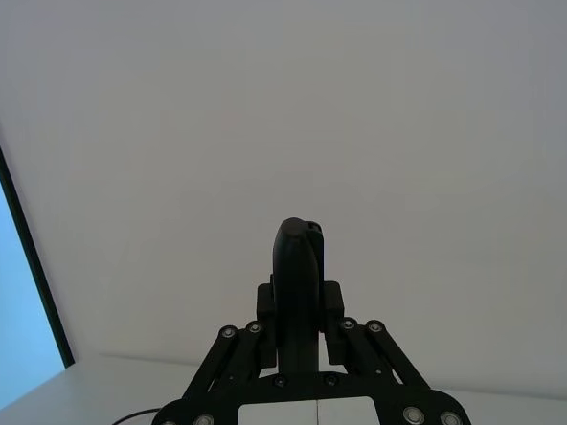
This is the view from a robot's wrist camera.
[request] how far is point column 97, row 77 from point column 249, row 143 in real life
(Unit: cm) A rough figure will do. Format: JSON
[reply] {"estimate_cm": 30}
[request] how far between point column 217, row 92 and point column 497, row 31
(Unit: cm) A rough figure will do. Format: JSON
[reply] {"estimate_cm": 36}
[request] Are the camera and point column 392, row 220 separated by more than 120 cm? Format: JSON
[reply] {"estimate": false}
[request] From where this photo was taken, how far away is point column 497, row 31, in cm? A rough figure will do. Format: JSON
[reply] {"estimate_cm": 40}
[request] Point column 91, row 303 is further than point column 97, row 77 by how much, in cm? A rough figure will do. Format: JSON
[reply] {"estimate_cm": 19}
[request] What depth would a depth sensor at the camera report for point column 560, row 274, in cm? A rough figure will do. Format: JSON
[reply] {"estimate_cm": 43}
